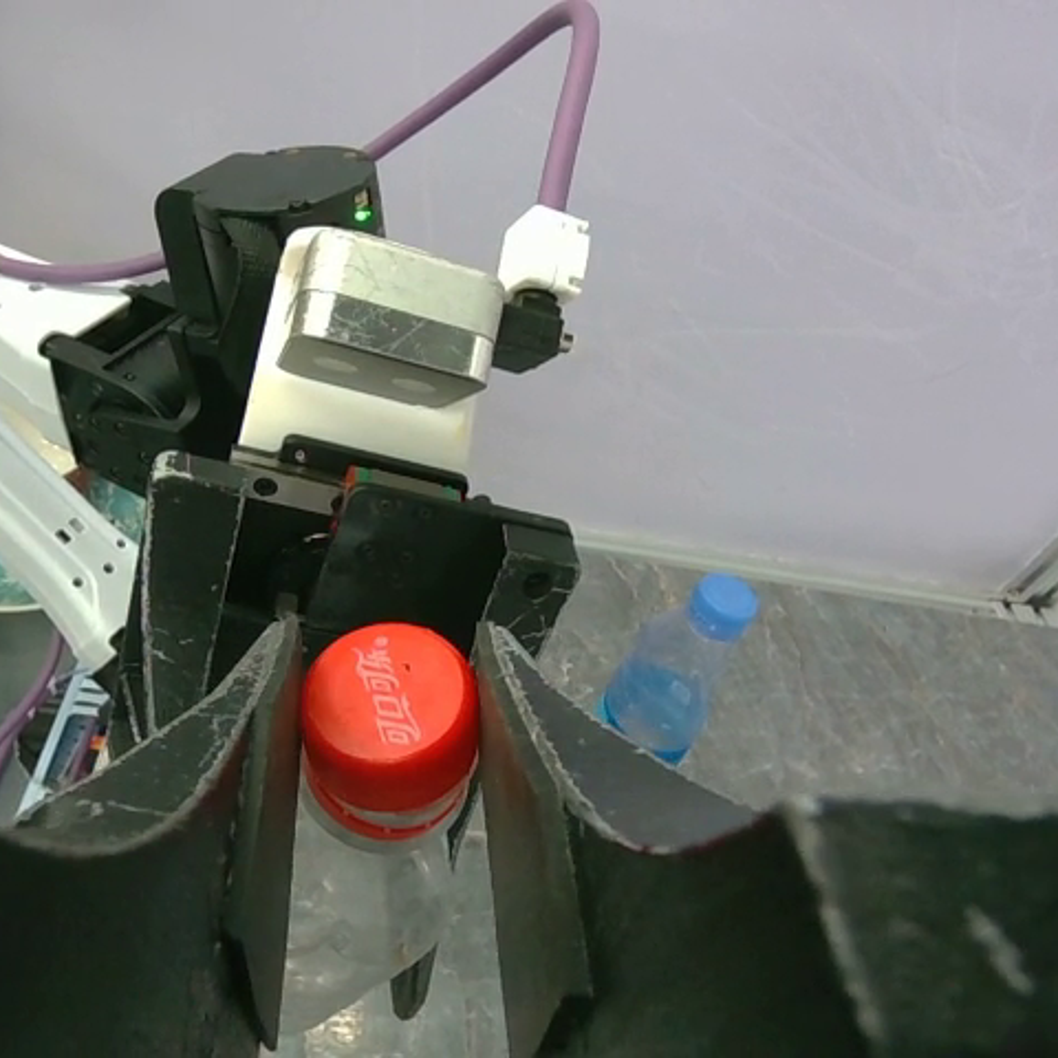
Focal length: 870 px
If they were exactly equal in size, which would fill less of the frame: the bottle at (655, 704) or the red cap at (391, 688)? The bottle
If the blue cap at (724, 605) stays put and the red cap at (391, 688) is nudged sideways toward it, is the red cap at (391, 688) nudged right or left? Right
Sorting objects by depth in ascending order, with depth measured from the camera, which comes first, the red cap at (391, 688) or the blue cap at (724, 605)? The red cap
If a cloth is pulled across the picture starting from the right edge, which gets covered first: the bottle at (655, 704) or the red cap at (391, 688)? The bottle
